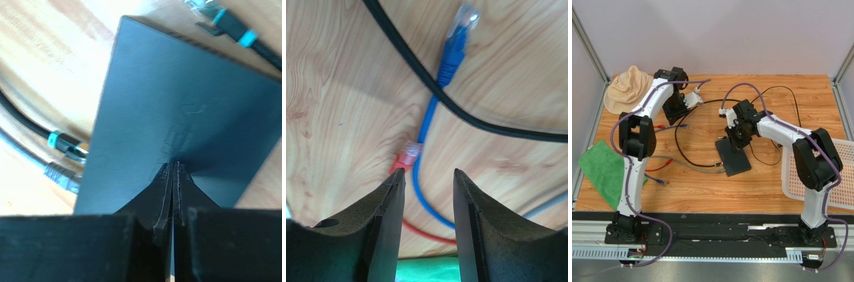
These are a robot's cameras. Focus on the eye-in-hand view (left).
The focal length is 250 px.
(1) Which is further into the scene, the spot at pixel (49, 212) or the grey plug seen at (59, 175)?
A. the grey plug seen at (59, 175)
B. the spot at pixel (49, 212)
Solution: B. the spot at pixel (49, 212)
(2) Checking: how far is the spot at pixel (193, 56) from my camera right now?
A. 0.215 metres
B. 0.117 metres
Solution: B. 0.117 metres
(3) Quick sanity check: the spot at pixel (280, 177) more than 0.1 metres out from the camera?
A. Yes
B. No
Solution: A. Yes
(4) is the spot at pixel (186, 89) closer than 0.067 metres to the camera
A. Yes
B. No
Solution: B. No
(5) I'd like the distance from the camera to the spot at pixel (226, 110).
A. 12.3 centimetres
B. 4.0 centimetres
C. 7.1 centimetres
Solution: A. 12.3 centimetres
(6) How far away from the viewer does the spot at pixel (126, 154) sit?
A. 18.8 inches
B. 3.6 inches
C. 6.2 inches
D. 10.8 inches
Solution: C. 6.2 inches
